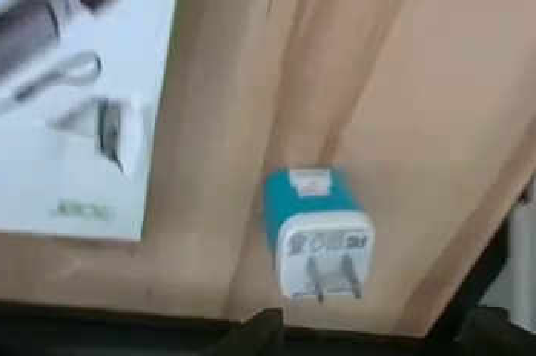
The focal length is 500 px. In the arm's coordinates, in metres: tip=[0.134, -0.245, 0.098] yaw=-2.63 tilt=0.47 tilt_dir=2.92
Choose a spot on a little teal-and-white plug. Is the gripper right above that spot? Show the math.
Little teal-and-white plug: at (320, 250)
Going straight down, the gripper lands at: (266, 147)
Error right in the picture ≈ 0.007 m
Error up in the picture ≈ -0.022 m
Picture right, in the arm's axes = (cos(yaw), sin(yaw)) = (cos(-2.63), sin(-2.63)) = (-0.872, -0.490)
Picture up, in the arm's axes = (-sin(yaw), cos(yaw)) = (0.490, -0.872)
Move = error right · picture right + error up · picture up = 0.007 · (-0.872, -0.490) + (-0.022) · (0.490, -0.872) = (-0.017, 0.016) m
Target = tip + move = (0.134, -0.245) + (-0.017, 0.016) = (0.117, -0.229) m
Distance to move = √((-0.017)² + 0.016²) = 0.023 m
Lined up (within 0.02 m)? 0.023 ≥ 0.02, so no
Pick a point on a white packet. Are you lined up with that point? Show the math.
White packet: at (5, 102)
Going straight down, the gripper lands at: (266, 147)
Error right in the picture ≈ -0.074 m
Error up in the picture ≈ 0.032 m
Picture right, in the arm's axes = (cos(yaw), sin(yaw)) = (cos(-2.63), sin(-2.63)) = (-0.872, -0.490)
Picture up, in the arm's axes = (-sin(yaw), cos(yaw)) = (0.490, -0.872)
Move = error right · picture right + error up · picture up = -0.074 · (-0.872, -0.490) + 0.032 · (0.490, -0.872) = (0.080, 0.008) m
Target = tip + move = (0.134, -0.245) + (0.080, 0.008) = (0.214, -0.237) m
Distance to move = √(0.080² + 0.008²) = 0.080 m
Lined up (within 0.02 m)? 0.080 ≥ 0.02, so no
